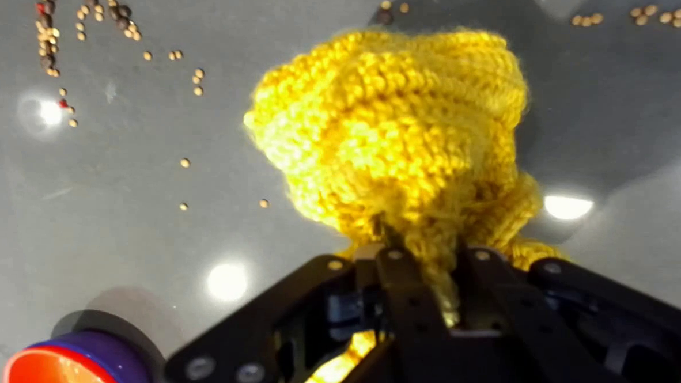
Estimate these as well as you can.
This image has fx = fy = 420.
> Now determine: the spot at (238, 174) or the spot at (606, 326), which is farther from the camera?
the spot at (238, 174)
> does the spot at (299, 287) sit closer to the lens than the spot at (609, 173) does
yes
> camera-to-spot at (184, 291) minus camera-to-spot at (438, 128)?
around 24.3 cm
> Quick one: depth of the spot at (492, 365)?
around 8.7 cm
> Distance of the spot at (299, 287) relative to the spot at (238, 174)?
around 23.6 cm
> How far are the spot at (606, 326) and the spot at (609, 173) from each other?
around 20.3 cm
